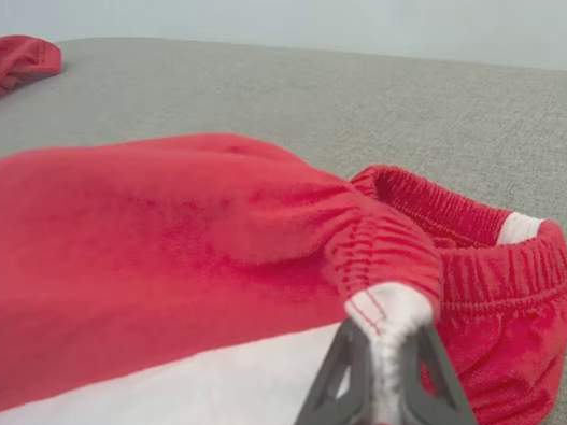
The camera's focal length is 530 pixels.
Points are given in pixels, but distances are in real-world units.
Straight-line distance, pixel x=322, y=105 to pixel x=307, y=62: 3 inches.
The vector from pixel x=419, y=339 to pixel x=188, y=317 has a length of 3 inches.
From the viewpoint of this photo, pixel x=322, y=105 is 13 inches away.
Measured from the camera, pixel x=447, y=33 is 21 inches away.
The distance of pixel x=560, y=330 from pixel x=447, y=33 is about 18 inches.
The camera sees pixel x=307, y=62 at a depth of 16 inches.
